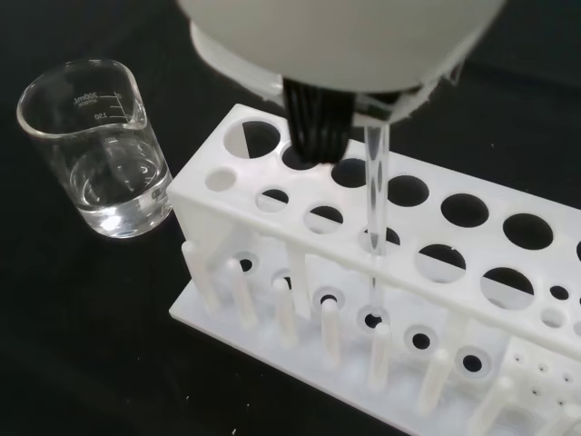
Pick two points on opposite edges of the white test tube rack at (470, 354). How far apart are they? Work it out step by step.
True size ≈ 13.3 cm
Opposite edges: (346, 403), (420, 162)
Apparent size = √((420 - 346)² + (403 - 162)²) = 252 px
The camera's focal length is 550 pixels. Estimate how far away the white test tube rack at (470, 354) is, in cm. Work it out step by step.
Distance from the camera = focal length · true size / apparent size = 550 · 13.3 / 252 = 29.0 cm
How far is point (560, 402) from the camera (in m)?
0.28
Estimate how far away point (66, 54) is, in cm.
50.5
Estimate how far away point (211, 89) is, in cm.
46.2
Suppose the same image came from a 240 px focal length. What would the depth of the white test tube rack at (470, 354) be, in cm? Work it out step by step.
Distance from the camera = focal length · true size / apparent size = 240 · 13.3 / 252 = 12.7 cm
